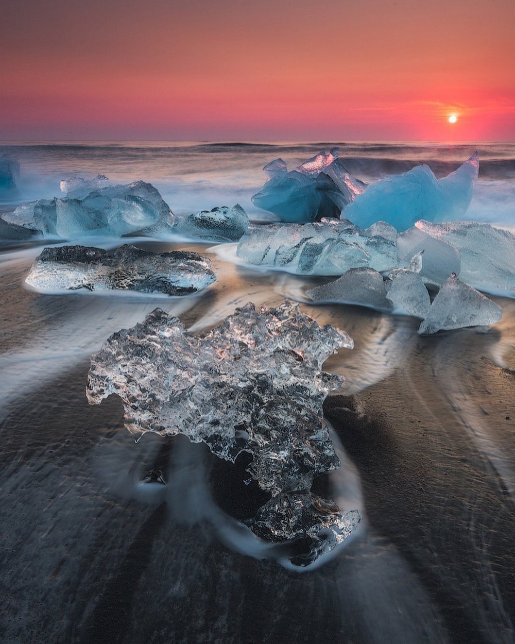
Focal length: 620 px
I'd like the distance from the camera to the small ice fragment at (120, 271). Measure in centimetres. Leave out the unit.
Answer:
432.7
